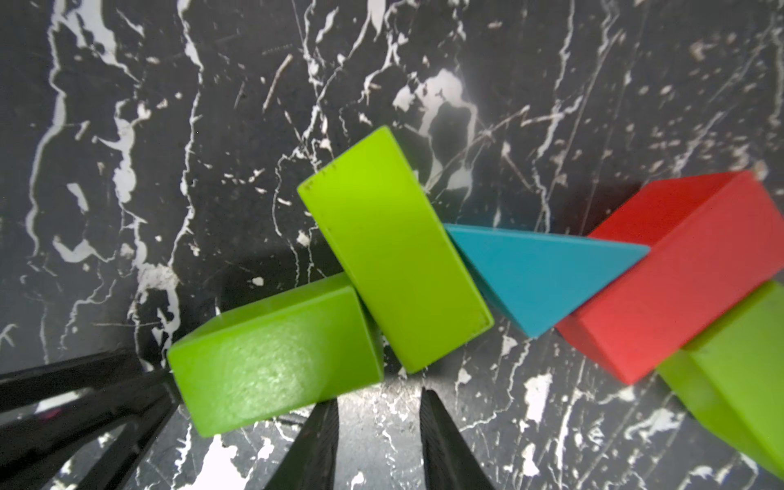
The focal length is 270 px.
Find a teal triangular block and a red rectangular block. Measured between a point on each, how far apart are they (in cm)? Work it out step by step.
Teal triangular block: pixel (538, 276), depth ≈ 7.8 cm
Red rectangular block: pixel (686, 276), depth ≈ 7.9 cm
Offset in the image plane ≈ 4.3 cm
Depth offset = 7.9 − 7.8 = 0.1 cm
Straight-line distance = √(offset in the image plane² + depth offset²) = √(4.3² + 0.1²) = 4.3 cm
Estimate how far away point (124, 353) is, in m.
0.10
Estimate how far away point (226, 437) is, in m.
0.12
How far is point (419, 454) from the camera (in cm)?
11.8
